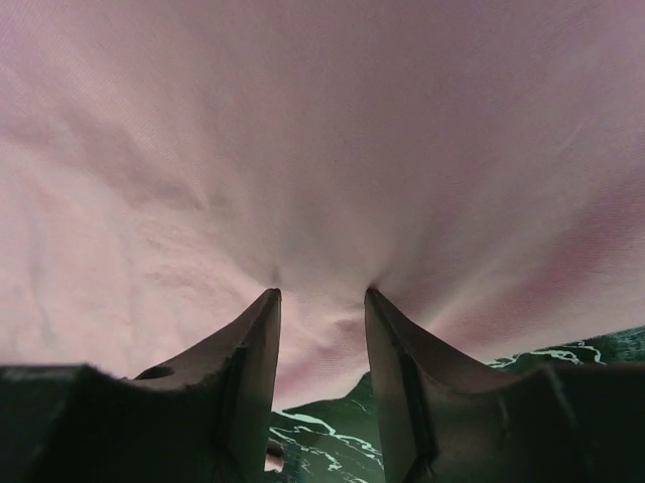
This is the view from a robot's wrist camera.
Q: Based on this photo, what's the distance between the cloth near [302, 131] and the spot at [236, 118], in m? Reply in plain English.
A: Just about 0.019 meters.
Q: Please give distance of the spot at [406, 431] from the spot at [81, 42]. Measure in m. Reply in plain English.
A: Just about 0.119 meters.
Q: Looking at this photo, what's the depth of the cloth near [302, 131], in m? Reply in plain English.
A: Estimated at 0.104 meters.
